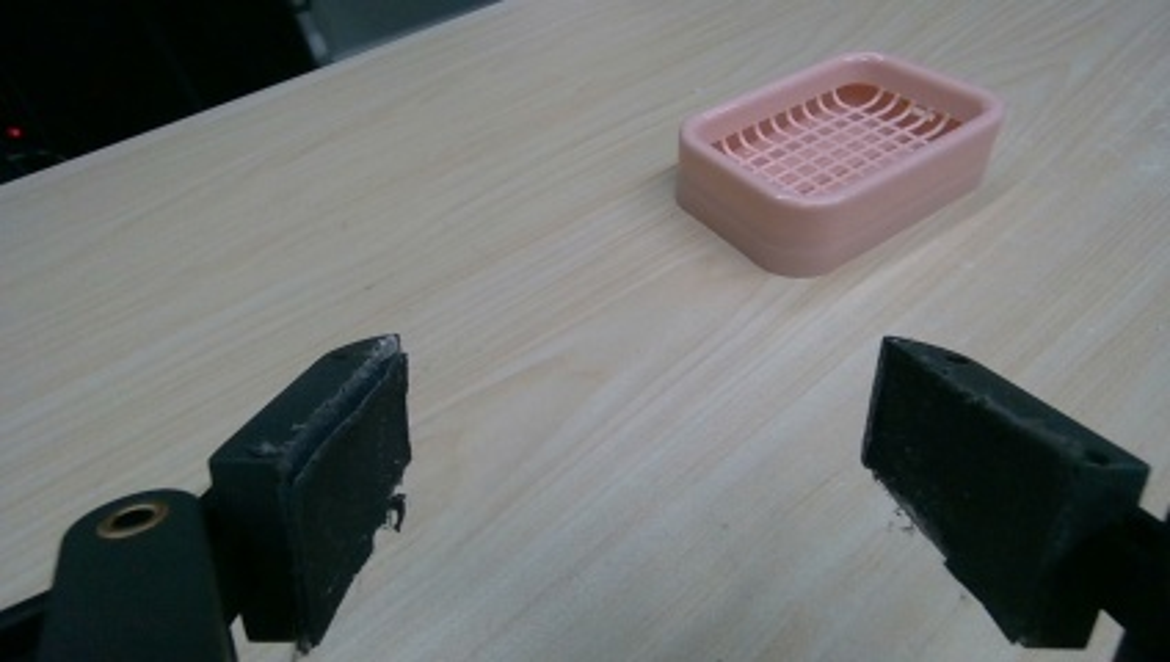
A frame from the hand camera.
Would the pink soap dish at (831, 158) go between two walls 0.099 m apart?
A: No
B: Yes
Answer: A: No
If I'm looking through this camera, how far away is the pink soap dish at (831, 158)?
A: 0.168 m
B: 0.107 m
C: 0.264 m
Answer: C: 0.264 m
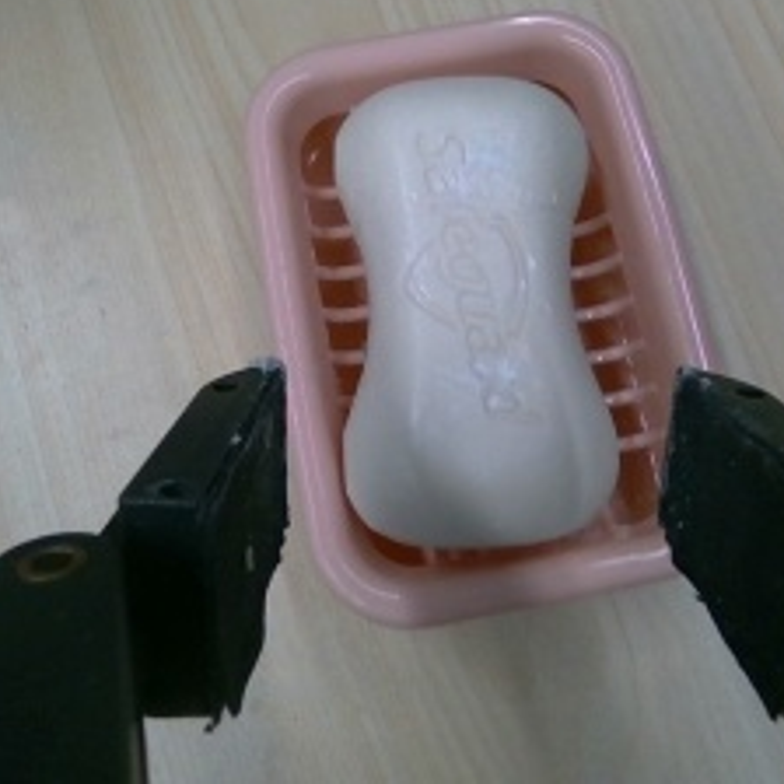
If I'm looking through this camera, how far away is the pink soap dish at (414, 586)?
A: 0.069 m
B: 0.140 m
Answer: B: 0.140 m
